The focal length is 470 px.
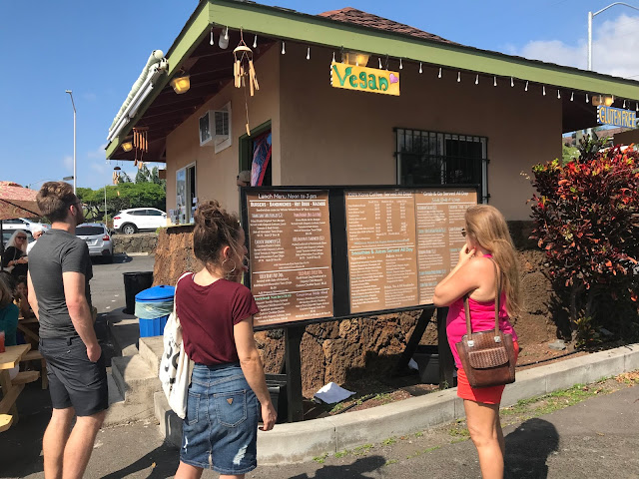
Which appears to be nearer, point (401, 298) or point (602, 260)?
point (401, 298)

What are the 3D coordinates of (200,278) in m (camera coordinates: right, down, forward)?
(-0.57, 0.19, 2.23)

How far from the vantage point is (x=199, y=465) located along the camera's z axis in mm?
2203

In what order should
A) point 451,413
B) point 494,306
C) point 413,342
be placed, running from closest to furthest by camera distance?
point 494,306, point 451,413, point 413,342

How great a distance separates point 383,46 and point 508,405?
3.56 metres

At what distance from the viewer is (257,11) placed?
381cm

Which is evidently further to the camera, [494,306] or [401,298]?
[401,298]

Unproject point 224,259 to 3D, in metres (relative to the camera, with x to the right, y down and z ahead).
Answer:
(-0.45, 0.10, 2.19)

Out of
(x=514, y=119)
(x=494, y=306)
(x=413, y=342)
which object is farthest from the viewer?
(x=514, y=119)

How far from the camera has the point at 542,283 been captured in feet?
20.4

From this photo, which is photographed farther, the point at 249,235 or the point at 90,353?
the point at 249,235

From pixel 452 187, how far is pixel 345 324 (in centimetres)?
181

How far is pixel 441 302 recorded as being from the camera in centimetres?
267

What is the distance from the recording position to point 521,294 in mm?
2688

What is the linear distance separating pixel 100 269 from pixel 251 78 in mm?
16259

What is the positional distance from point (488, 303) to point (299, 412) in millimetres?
1843

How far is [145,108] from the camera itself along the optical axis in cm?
626

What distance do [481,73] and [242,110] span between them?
116 inches

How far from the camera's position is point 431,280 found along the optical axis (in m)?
4.25

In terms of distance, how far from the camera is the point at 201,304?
6.98 feet

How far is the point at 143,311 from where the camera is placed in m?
5.71

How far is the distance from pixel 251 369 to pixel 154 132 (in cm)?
851

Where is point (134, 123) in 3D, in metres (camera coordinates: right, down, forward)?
(-2.85, -1.79, 7.20)
